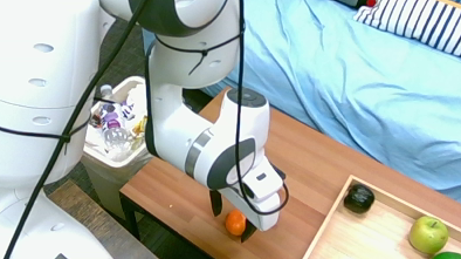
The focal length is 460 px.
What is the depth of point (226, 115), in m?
0.755
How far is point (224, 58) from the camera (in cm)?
56.6
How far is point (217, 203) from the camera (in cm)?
98.9
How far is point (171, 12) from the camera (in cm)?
39.9
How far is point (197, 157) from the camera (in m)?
0.735
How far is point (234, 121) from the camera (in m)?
0.748
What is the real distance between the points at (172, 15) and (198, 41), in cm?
14.4
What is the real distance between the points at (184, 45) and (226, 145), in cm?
22.8
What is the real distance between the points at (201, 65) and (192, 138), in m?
0.206
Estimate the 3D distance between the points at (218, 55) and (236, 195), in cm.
40.7
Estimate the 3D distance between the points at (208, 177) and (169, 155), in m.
0.082
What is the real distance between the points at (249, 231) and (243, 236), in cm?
2.3
